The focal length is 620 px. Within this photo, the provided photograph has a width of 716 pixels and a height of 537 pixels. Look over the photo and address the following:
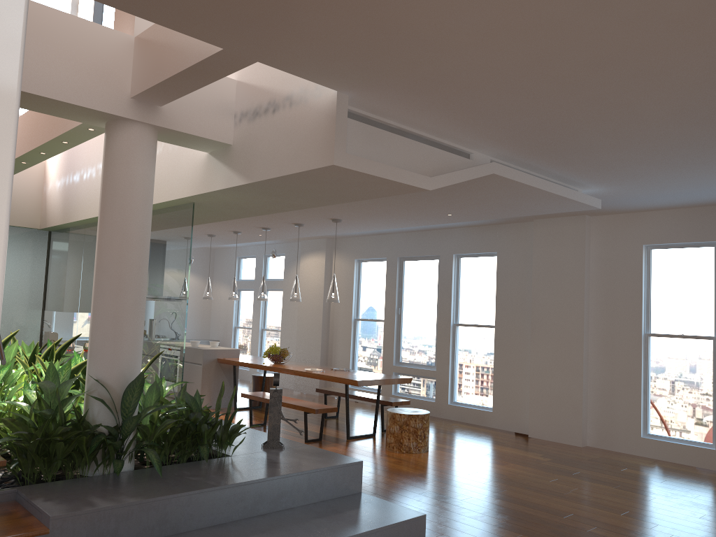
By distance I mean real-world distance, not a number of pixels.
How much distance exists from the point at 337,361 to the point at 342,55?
25.6ft

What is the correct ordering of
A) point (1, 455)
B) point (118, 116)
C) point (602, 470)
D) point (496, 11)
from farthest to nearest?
point (602, 470) → point (1, 455) → point (118, 116) → point (496, 11)

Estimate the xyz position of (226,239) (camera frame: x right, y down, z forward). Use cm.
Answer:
(-212, -47, 1003)

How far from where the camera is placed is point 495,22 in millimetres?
2721

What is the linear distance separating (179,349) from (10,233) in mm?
3715

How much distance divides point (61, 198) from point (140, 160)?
11.9 ft

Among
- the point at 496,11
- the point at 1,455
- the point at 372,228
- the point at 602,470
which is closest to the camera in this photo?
the point at 496,11

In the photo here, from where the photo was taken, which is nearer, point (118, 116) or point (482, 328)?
point (118, 116)

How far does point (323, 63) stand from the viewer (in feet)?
10.7

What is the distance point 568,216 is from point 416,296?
2761 mm

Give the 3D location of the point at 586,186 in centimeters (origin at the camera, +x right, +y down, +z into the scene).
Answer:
(215, -77, 584)

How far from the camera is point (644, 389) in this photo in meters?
6.87

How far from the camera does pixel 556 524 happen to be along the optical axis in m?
4.36

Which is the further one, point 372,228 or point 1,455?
point 372,228

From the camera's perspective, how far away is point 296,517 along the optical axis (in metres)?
3.79

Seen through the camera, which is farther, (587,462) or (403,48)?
(587,462)

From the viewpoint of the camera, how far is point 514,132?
428 centimetres

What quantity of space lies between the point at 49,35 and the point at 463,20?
244cm

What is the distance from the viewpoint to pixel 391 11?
2.66 meters

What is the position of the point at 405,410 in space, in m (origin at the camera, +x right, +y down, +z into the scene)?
(0.51, 1.53, 6.66)

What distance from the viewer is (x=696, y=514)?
474 centimetres

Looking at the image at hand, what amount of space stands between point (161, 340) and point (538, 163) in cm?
350

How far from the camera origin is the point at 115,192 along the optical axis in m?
3.92
